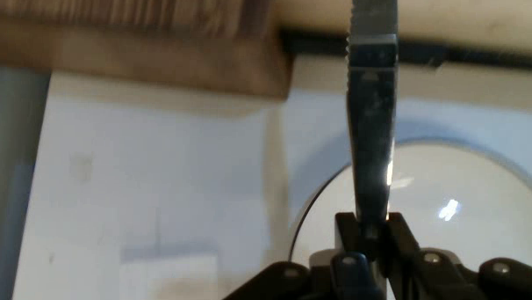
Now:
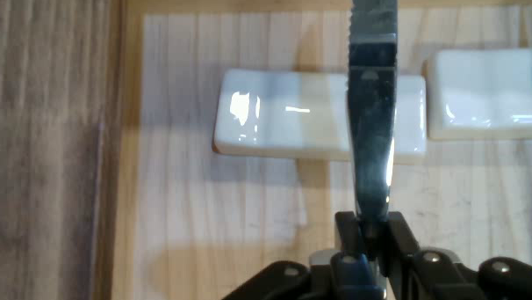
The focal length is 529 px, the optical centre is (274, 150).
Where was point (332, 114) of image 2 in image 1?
out of view
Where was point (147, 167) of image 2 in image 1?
out of view
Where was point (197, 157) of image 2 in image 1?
out of view
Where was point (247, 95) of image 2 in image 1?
out of view
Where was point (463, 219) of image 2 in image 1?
out of view
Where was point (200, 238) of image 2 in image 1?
out of view
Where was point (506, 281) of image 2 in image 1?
on the gripper
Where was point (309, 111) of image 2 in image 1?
out of view
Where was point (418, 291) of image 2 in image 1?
on the gripper
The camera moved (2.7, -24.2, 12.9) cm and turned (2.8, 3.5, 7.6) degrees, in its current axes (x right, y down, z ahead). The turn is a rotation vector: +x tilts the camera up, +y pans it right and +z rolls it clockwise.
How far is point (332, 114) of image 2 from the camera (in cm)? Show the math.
Match in image 1: out of view, so can't triangulate
Depth by eye ~ 25.3 cm
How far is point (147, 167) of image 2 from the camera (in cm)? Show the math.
Match in image 1: out of view, so can't triangulate
Depth by eye ~ 27.4 cm
